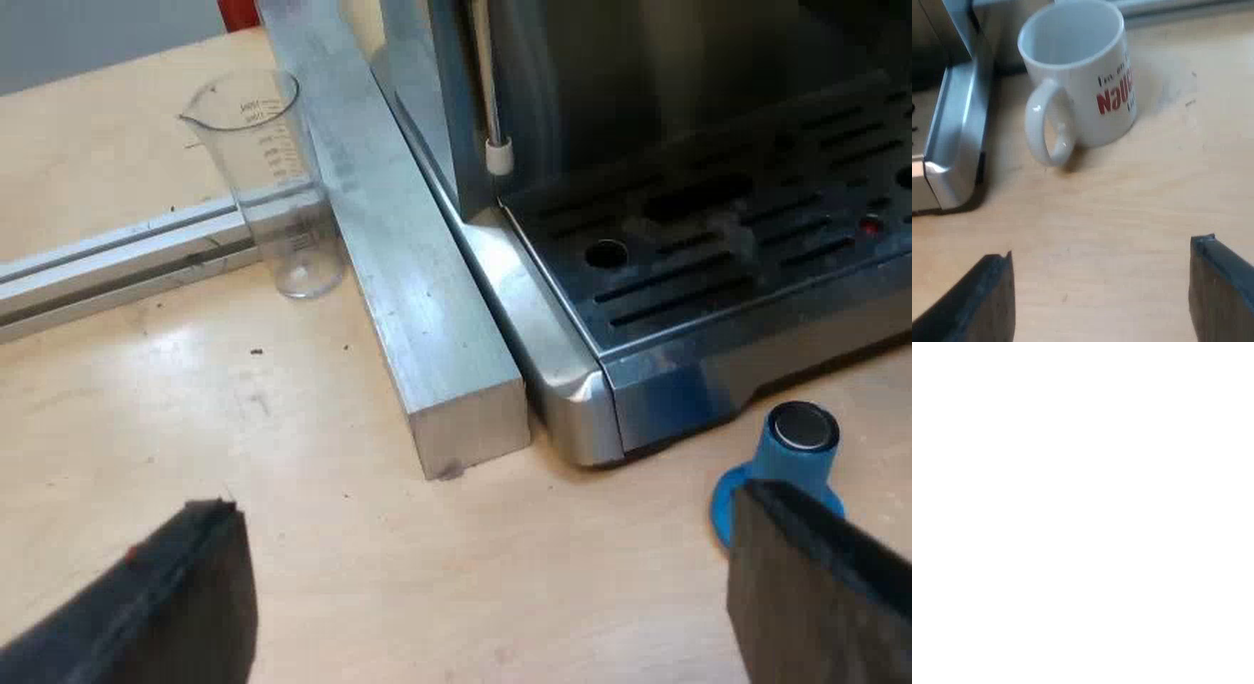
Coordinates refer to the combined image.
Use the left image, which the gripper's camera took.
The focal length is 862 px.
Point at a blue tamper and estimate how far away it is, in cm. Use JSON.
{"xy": [787, 456], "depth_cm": 30.0}
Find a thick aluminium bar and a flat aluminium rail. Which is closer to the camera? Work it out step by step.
Thick aluminium bar: at (406, 307), depth ≈ 38.9 cm
Flat aluminium rail: at (115, 264), depth ≈ 47.2 cm
Compare the depths: 38.9 < 47.2
Answer: thick aluminium bar
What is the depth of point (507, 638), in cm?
33.8
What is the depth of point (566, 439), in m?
0.36
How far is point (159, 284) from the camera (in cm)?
48.9
